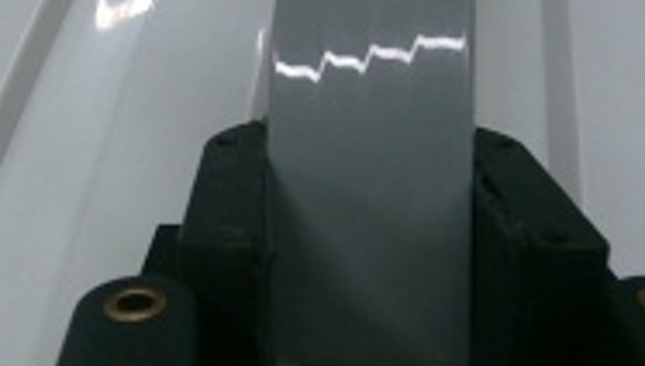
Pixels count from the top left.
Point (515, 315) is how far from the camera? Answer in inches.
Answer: Depth: 3.1 inches.
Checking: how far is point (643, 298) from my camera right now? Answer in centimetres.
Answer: 7.5 centimetres or so.
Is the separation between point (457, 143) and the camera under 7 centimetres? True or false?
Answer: False
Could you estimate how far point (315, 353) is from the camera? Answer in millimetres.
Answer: 98 millimetres.
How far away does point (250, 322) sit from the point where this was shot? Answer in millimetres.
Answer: 76 millimetres or so.
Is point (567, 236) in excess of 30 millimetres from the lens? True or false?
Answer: True
